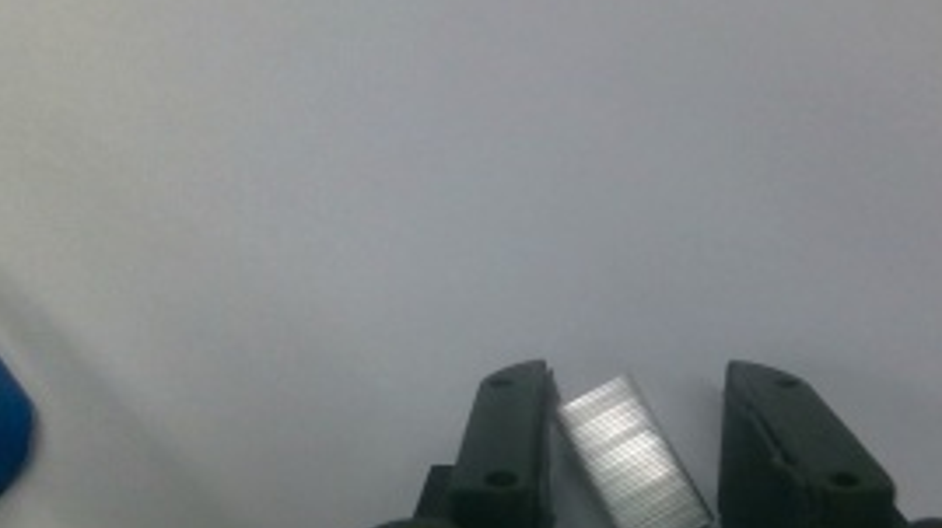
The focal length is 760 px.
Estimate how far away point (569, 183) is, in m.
0.12
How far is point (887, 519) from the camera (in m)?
0.07
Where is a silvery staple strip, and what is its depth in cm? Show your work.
Location: (639, 480)
Edges: (596, 488), (666, 448)
Size in the image = sqrt((666 - 596)**2 + (488 - 448)**2) = 81 px
Real size ~ 1.1 cm
Depth = focal length * real size / size in the image = 760 * 1.1 / 81 = 10.3 cm
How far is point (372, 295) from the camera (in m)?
0.12
